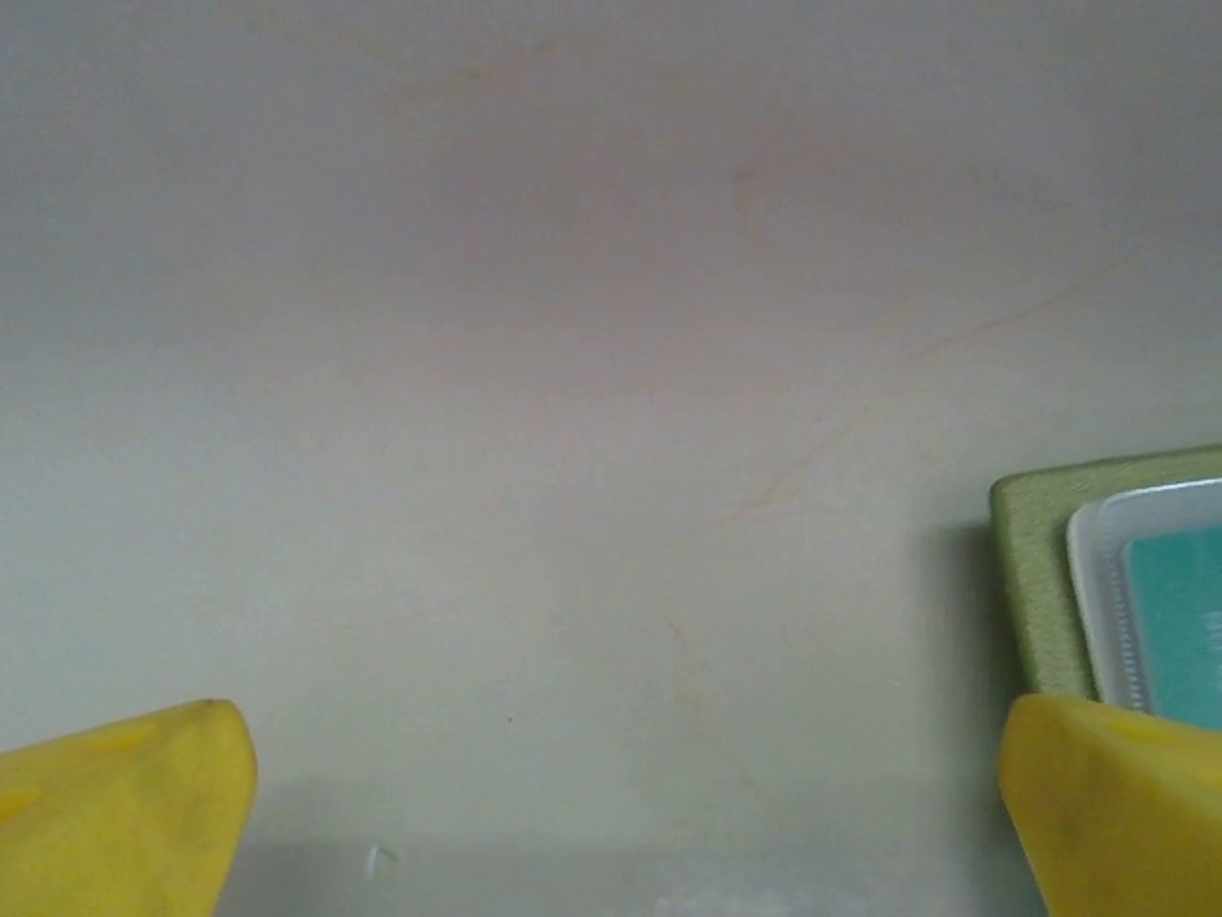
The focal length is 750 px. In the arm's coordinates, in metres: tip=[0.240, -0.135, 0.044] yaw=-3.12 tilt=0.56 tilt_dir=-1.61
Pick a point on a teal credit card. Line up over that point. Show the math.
Teal credit card: at (1173, 572)
Spot straight below the gripper: (618, 689)
Offset right in the image ~ 0.083 m
Offset up in the image ~ 0.018 m
Image right, in the arm's axes = (cos(yaw), sin(yaw)) = (cos(-3.12), sin(-3.12)) = (-1.000, -0.022)
Image up, in the arm's axes = (-sin(yaw), cos(yaw)) = (0.022, -1.000)
Move = offset right * image right + offset up * image up = 0.083 * (-1.000, -0.022) + 0.018 * (0.022, -1.000) = (-0.083, -0.020) m
New position = tip + move = (0.240, -0.135) + (-0.083, -0.020) = (0.157, -0.155) m
Length of the move = sqrt((-0.083)**2 + (-0.020)**2) = 0.085 m
Lined up already (within 0.02 m)? 0.085 >= 0.02, so no
